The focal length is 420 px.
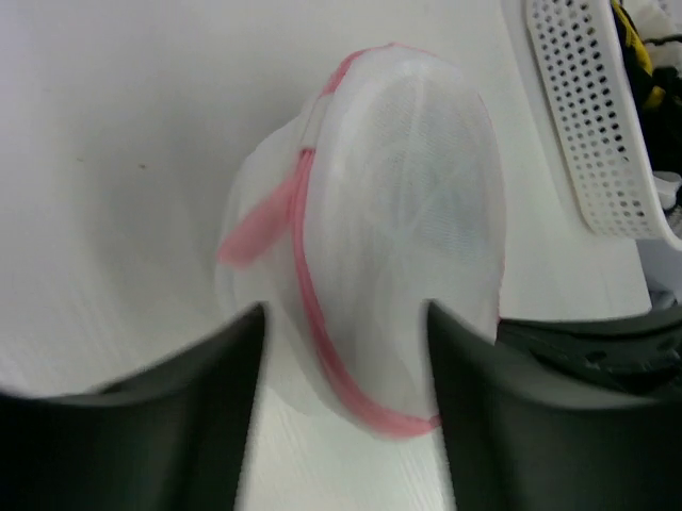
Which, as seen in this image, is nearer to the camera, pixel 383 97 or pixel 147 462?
pixel 147 462

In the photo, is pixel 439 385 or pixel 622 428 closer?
pixel 622 428

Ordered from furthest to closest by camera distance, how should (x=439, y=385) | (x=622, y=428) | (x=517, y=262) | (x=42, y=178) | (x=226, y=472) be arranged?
(x=517, y=262) → (x=42, y=178) → (x=439, y=385) → (x=226, y=472) → (x=622, y=428)

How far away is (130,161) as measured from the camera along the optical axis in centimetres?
22.1

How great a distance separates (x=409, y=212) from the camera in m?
0.17

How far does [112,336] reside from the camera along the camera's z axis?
211 mm

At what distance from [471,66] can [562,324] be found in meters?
0.27

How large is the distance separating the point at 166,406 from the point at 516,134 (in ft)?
1.43

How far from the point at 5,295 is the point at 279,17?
229 millimetres

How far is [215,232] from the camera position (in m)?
0.24

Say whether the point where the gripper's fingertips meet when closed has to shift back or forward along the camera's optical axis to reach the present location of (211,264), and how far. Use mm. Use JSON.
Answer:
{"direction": "forward", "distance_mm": 93}

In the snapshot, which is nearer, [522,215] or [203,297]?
[203,297]

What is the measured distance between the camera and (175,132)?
0.773 feet

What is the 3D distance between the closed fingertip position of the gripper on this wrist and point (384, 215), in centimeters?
4.2

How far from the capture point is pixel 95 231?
0.689 feet

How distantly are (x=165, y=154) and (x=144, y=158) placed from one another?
0.037 feet

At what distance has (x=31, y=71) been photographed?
0.20 m

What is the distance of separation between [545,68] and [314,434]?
1.406 ft

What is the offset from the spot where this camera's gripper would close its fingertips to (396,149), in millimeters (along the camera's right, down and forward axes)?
(22, -62, 19)

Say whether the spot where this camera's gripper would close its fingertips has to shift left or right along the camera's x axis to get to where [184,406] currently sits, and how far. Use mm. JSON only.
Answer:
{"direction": "left", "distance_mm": 30}

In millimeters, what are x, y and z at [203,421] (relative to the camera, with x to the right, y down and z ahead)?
(-31, 35, 89)

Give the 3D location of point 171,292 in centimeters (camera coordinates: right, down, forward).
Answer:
(-9.7, 1.9, 22.9)

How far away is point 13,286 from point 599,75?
48.5 cm

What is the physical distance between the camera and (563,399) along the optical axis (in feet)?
0.21

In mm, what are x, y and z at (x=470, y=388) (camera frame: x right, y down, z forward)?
(29, 31, 97)

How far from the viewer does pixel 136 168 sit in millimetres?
223

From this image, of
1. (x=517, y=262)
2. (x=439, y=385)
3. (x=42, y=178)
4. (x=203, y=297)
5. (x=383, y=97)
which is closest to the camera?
(x=439, y=385)
